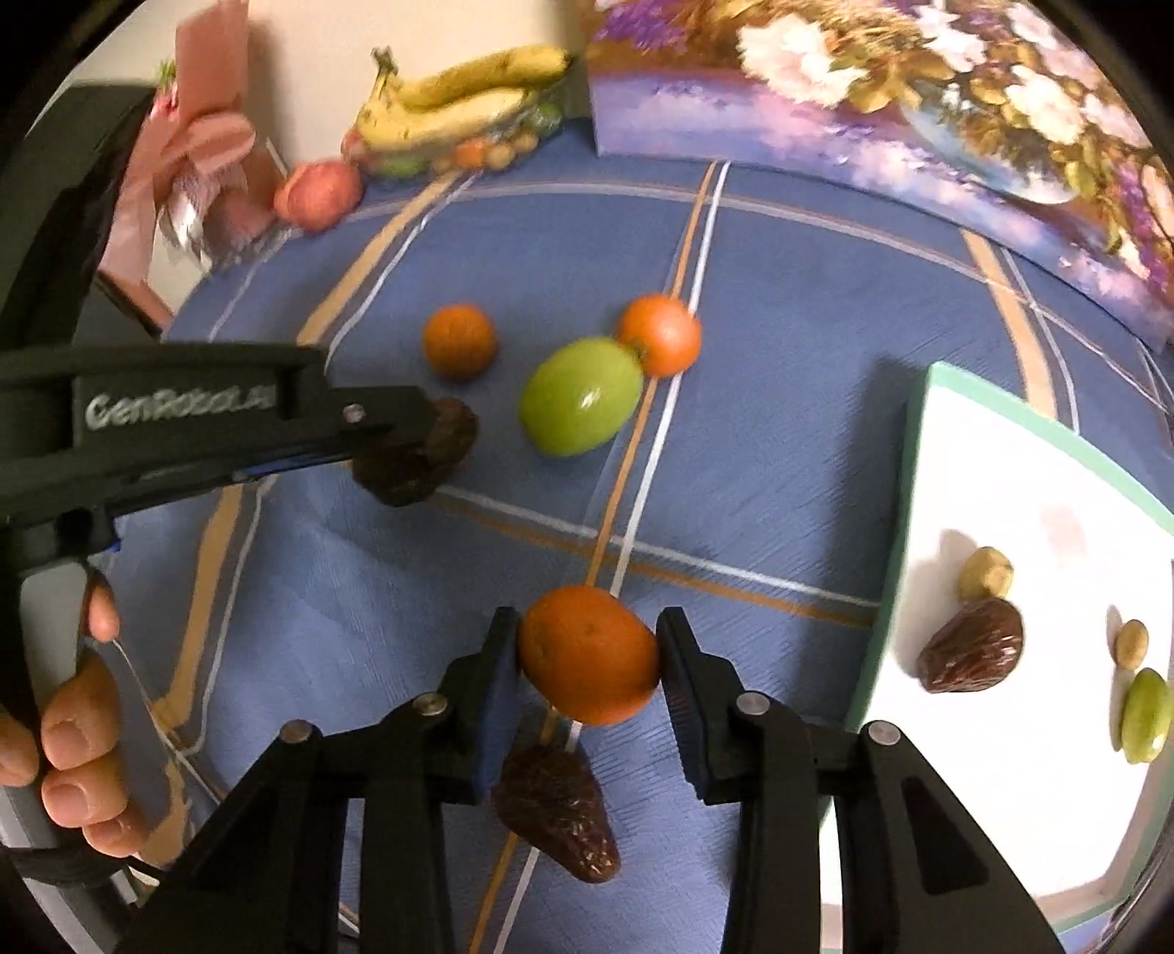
- How broad is the smooth green oval mango at (x=580, y=395)?
- About 48 millimetres.
